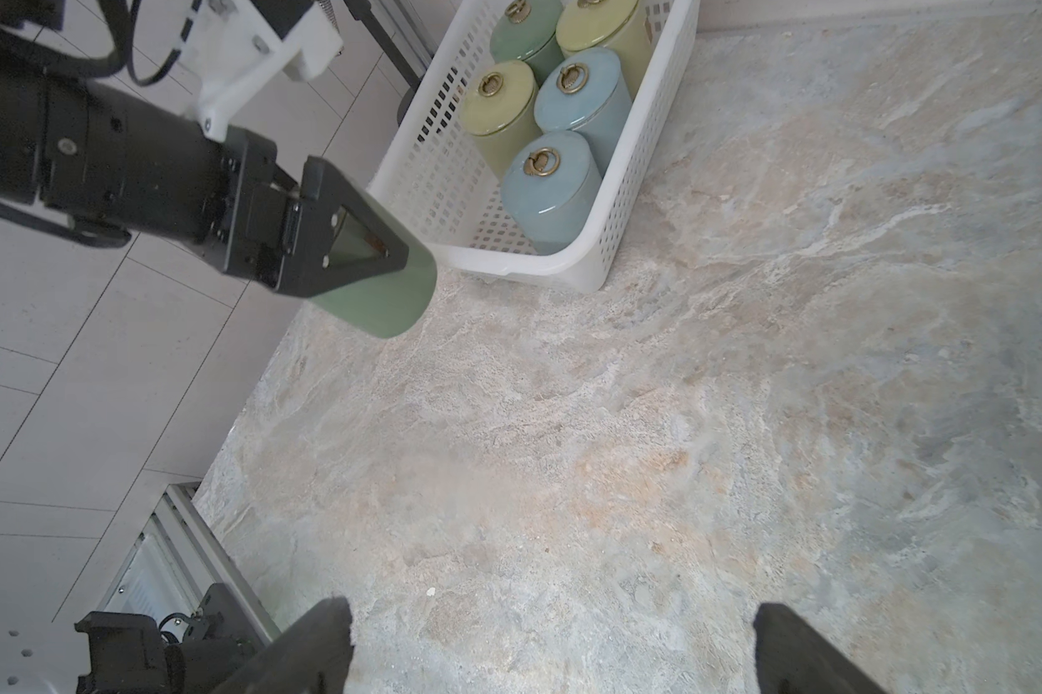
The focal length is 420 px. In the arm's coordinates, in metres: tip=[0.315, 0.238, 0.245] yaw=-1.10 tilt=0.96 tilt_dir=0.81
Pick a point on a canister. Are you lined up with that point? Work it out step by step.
Canister: at (383, 294)
Where the gripper would land if lowered straight down: (700, 592)
Offset right in the picture ≈ -0.171 m
Offset up in the picture ≈ 0.178 m
Picture right, in the arm's axes = (cos(yaw), sin(yaw)) = (cos(-1.10), sin(-1.10)) = (0.454, -0.891)
Picture up, in the arm's axes = (-sin(yaw), cos(yaw)) = (0.891, 0.454)
Move = offset right × picture right + offset up × picture up = -0.171 × (0.454, -0.891) + 0.178 × (0.891, 0.454) = (0.081, 0.233) m
Target = tip + move = (0.315, 0.238) + (0.081, 0.233) = (0.396, 0.471) m
Length of the move = √(0.081² + 0.233²) = 0.247 m
Lined up (within 0.02 m)? 0.247 ≥ 0.02, so no
